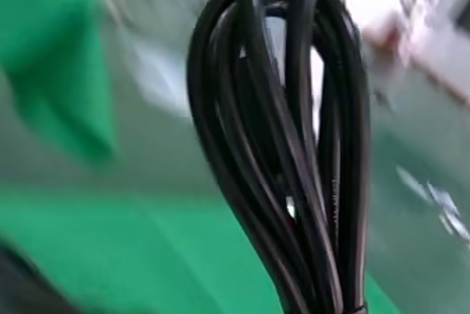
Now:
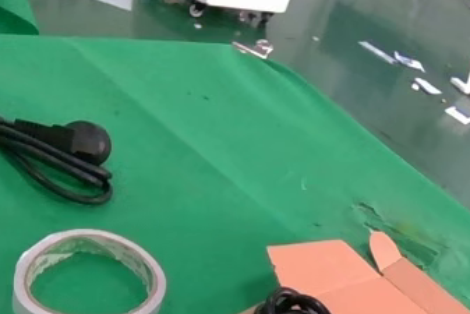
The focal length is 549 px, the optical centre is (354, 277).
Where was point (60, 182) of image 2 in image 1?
out of view
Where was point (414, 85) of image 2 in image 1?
[442, 218]
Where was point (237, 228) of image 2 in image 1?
out of view
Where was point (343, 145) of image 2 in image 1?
out of view
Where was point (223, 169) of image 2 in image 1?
out of view
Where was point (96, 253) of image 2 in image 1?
out of view
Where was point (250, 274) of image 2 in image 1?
out of view
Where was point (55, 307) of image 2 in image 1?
out of view
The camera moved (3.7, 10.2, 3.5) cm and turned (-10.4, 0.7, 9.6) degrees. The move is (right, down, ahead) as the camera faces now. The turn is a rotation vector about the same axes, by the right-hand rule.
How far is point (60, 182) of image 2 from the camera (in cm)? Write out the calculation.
Match in image 1: out of view, so can't triangulate
Depth ≈ 42.4 cm
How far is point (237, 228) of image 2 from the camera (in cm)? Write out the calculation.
Match in image 1: out of view, so can't triangulate
Depth ≈ 48.1 cm
